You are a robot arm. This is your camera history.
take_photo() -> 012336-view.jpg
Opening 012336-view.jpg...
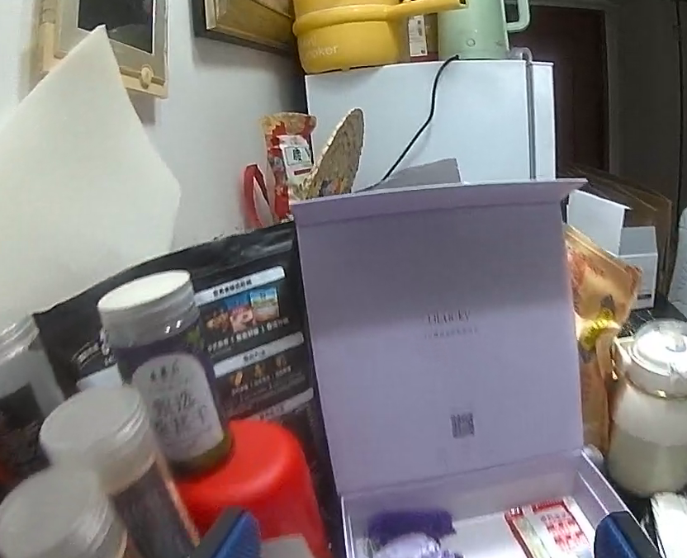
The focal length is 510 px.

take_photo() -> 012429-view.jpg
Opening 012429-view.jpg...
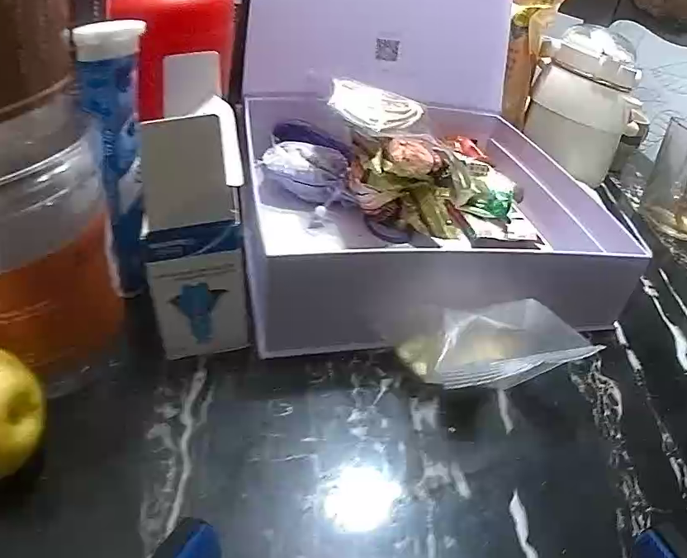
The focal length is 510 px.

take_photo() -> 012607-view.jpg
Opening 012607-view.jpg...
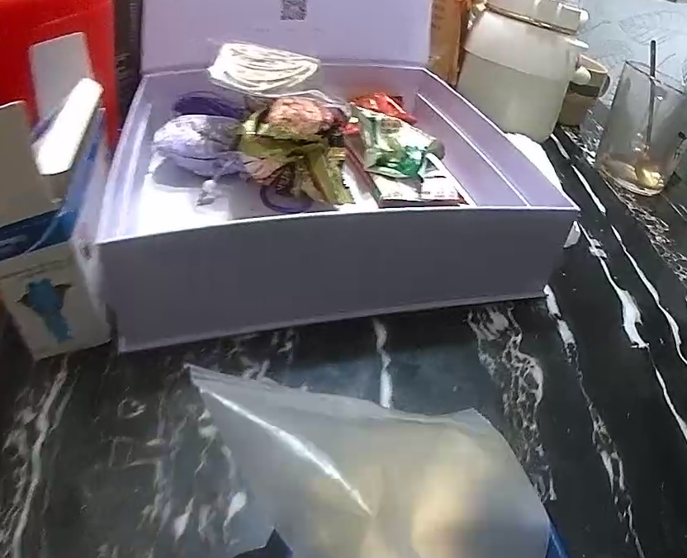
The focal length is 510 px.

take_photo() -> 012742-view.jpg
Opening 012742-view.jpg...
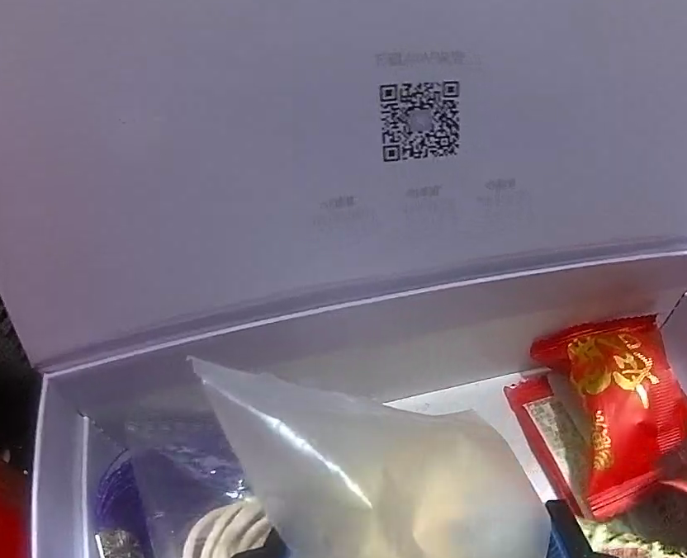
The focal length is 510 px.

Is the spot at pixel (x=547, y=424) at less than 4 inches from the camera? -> No
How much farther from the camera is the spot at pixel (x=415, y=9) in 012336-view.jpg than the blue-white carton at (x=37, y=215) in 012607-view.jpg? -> 28.3 inches
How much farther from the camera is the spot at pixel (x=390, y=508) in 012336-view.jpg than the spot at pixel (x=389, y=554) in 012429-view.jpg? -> 8.9 inches
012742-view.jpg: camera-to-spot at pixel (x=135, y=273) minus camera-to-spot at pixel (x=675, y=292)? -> About -1.4 inches
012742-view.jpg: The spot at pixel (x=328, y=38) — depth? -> About 4.0 inches
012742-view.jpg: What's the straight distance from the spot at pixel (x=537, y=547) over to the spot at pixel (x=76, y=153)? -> About 5.2 inches
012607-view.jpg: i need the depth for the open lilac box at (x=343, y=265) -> About 8.6 inches
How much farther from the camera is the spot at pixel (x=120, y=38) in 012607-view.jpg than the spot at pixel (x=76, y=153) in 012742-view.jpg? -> 9.3 inches
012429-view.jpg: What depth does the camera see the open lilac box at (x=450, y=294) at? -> About 9.6 inches
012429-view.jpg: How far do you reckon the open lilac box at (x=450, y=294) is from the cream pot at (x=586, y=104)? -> About 10.8 inches
